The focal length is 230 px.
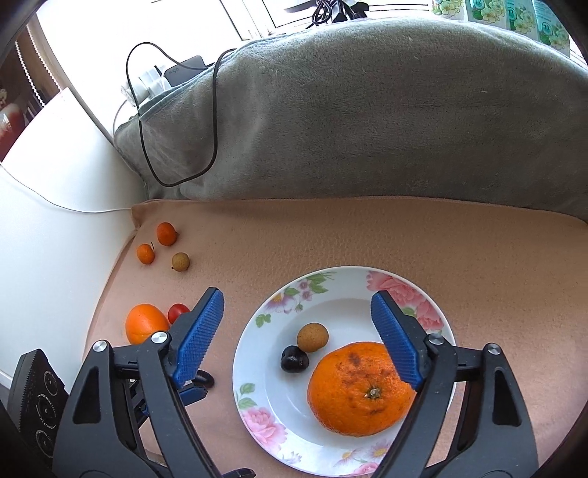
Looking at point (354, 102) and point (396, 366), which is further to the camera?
point (354, 102)

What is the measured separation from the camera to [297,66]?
0.454ft

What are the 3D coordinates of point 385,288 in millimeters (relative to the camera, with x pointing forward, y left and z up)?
(170, -73, -46)

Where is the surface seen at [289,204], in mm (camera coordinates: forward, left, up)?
(291, 8, 36)

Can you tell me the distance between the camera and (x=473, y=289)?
153 mm

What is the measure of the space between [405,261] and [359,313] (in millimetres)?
67

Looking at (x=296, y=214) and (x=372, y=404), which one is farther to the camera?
(x=296, y=214)

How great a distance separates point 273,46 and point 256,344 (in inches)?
10.15

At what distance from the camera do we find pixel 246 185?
0.262 meters

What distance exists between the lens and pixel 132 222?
0.431m

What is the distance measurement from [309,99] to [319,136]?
1.35 inches

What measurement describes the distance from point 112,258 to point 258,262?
392 mm

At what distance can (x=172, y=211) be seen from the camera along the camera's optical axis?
1.334 feet

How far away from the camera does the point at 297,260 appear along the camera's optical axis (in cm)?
24.6

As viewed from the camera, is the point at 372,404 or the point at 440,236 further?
the point at 440,236

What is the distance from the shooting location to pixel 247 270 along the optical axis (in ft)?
0.864

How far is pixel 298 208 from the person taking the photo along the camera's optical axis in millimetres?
281
